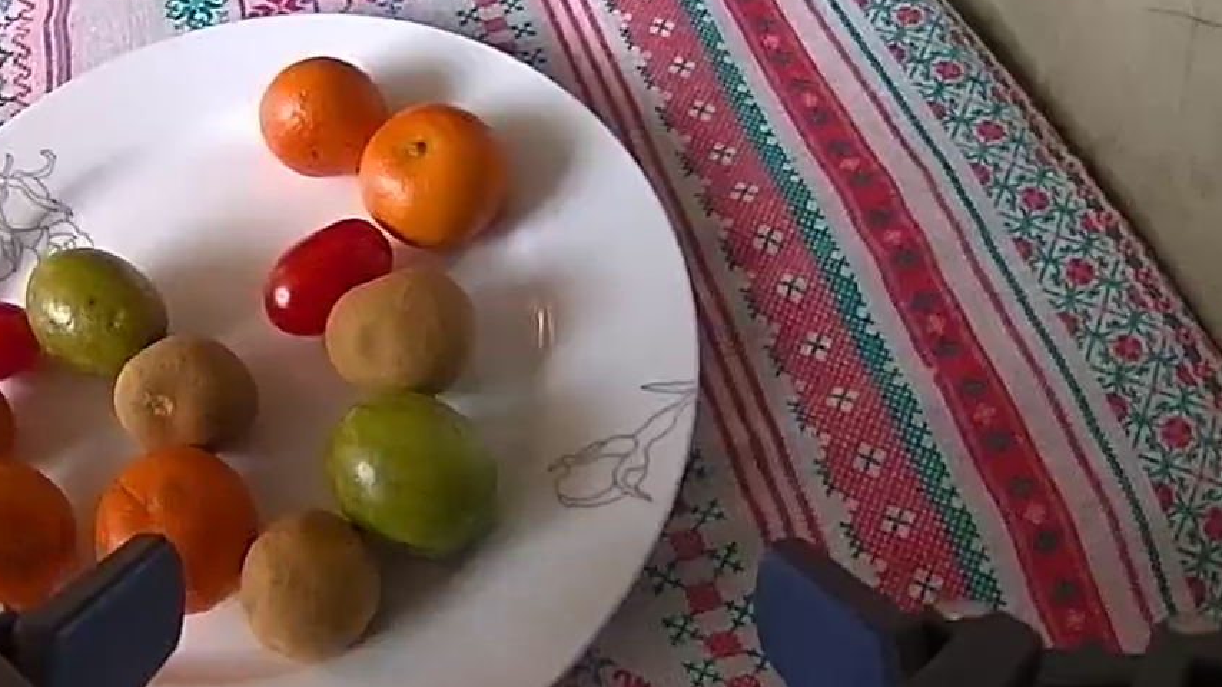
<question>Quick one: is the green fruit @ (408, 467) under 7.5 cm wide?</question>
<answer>yes</answer>
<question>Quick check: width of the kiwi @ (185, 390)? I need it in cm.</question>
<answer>2.2 cm wide.</answer>
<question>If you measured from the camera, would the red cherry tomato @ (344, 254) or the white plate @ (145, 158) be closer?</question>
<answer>Going with the red cherry tomato.</answer>
